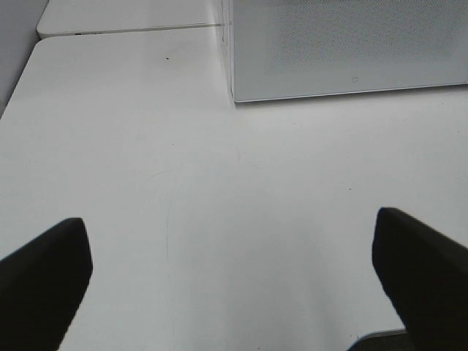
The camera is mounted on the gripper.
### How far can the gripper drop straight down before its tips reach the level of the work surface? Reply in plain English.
I'd estimate 25 cm.

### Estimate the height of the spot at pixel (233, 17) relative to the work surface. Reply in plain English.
It's 14 cm up.

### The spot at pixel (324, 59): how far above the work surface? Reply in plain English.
Its height is 8 cm.

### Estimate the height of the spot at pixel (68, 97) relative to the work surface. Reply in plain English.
It's 0 cm up.

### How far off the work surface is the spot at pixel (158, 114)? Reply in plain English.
Its height is 0 cm.

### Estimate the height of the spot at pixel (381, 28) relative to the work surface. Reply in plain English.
Its height is 12 cm.

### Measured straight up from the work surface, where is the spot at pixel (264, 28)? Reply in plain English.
Its height is 13 cm.

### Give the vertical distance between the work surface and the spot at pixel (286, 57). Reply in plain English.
It's 9 cm up.

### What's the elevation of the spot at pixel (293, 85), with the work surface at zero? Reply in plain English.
Its height is 4 cm.

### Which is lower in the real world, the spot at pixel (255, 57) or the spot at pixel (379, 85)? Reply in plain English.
It's the spot at pixel (379, 85).

